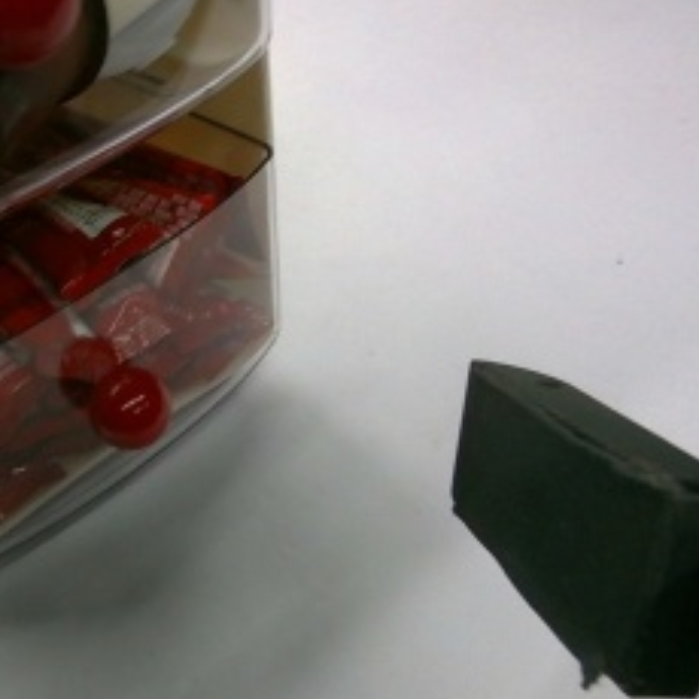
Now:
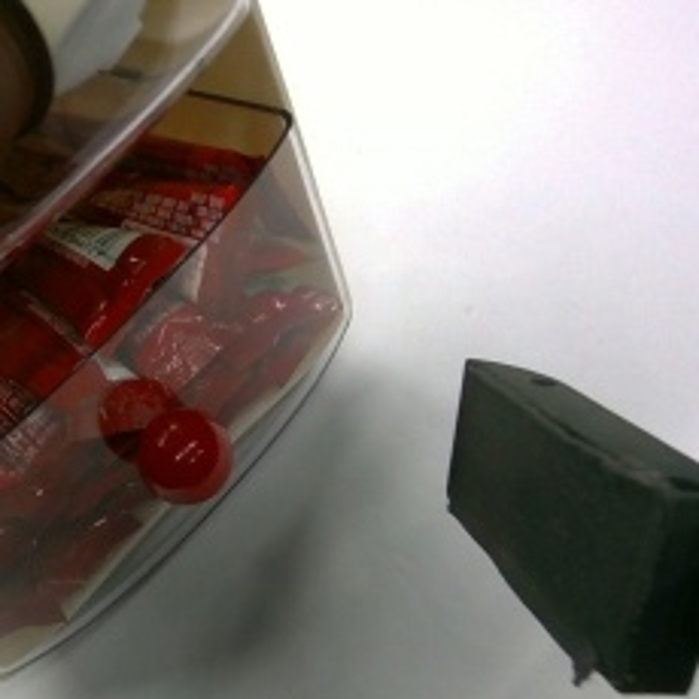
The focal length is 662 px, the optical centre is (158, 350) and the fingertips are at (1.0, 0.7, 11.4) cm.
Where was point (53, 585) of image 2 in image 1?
out of view
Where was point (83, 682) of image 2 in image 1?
out of view
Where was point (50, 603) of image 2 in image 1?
out of view
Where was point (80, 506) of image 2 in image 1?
[20, 443]
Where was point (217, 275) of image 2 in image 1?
[181, 267]
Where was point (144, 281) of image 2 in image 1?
[120, 255]
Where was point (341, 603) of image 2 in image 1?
[230, 574]
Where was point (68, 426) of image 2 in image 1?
[28, 367]
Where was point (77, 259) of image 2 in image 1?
[64, 225]
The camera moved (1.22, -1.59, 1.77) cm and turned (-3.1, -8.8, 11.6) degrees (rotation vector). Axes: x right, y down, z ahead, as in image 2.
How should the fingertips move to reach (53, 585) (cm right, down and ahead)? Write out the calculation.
In image 1: out of view, so can't triangulate
Depth by eye ≈ 14.1 cm
Right of the camera = (x - centre x) · depth / focal length = (53 - 158) · 14.1 / 662 = -2.2 cm
Down from the camera = (y - centre y) · depth / focal length = (585 - 350) · 14.1 / 662 = 5.0 cm
Offset = (right, down, depth) - fingertips = (-2.2, 5.0, 14.1) - (1.0, 0.7, 11.4) = (-3.2, 4.3, 2.7) cm
Is that point where the fingertips would close? no
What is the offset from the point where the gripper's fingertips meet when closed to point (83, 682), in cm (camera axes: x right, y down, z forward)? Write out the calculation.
In image 1: out of view, so can't triangulate
Depth by eye ≈ 16.1 cm
Right of the camera = (x - centre x) · depth / focal length = (83 - 158) · 16.1 / 662 = -1.8 cm
Down from the camera = (y - centre y) · depth / focal length = (682 - 350) · 16.1 / 662 = 8.1 cm
Offset = (right, down, depth) - fingertips = (-1.8, 8.1, 16.1) - (1.0, 0.7, 11.4) = (-2.8, 7.4, 4.7) cm
Is that point where the fingertips would close? no
